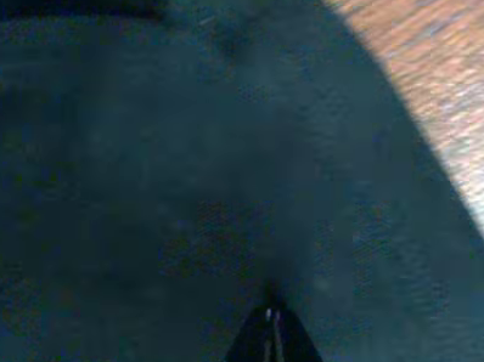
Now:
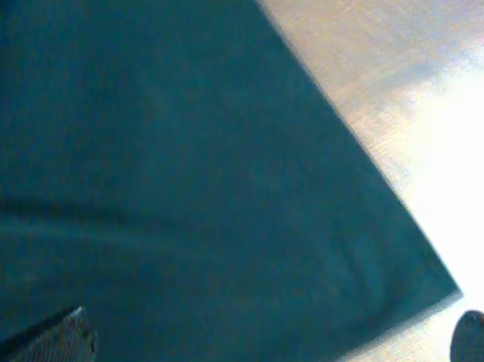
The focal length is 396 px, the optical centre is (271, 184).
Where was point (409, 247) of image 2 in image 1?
out of view
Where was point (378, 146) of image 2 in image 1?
out of view
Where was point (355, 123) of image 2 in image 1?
out of view
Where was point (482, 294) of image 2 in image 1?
out of view
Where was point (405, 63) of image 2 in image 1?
out of view
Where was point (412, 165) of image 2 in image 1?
out of view
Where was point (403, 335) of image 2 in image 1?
out of view
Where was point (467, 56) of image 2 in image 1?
out of view
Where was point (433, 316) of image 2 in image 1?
out of view
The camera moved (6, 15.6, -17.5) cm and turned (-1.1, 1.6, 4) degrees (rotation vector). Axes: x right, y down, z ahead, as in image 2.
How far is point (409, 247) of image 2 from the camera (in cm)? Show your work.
Same point in image 1: out of view, so can't triangulate
Depth ≈ 28.7 cm
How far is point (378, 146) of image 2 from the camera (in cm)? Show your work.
Same point in image 1: out of view, so can't triangulate
Depth ≈ 27.7 cm
